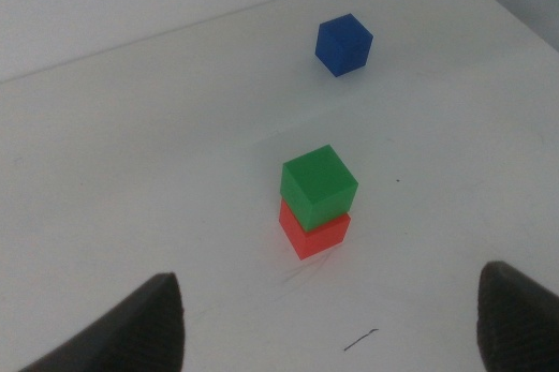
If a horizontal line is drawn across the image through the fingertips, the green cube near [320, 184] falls above it.
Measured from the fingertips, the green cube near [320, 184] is 319 millimeters away.
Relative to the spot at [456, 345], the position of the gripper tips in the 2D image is higher.
